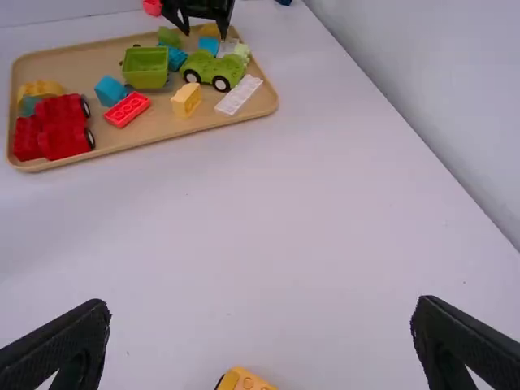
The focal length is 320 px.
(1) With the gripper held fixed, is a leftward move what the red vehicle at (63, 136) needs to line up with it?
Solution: no
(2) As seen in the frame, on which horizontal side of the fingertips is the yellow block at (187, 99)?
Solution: left
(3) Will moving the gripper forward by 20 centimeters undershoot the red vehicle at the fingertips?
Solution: yes
